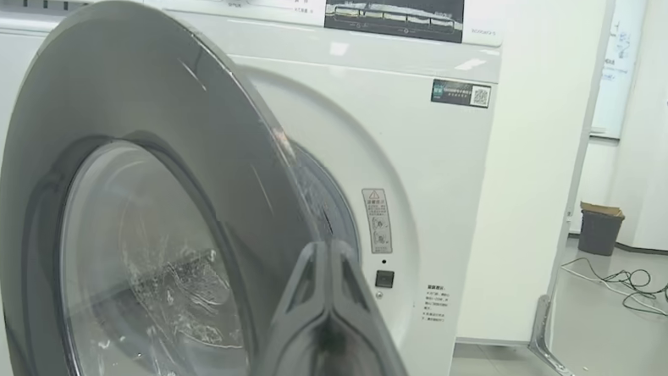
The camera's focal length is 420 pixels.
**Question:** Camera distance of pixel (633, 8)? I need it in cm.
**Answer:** 298.6 cm

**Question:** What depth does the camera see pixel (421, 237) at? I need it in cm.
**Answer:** 49.2 cm

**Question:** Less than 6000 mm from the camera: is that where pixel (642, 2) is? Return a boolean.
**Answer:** True

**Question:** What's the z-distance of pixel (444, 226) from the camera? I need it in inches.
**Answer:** 19.4 in

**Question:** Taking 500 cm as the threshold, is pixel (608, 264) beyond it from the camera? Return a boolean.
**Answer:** False

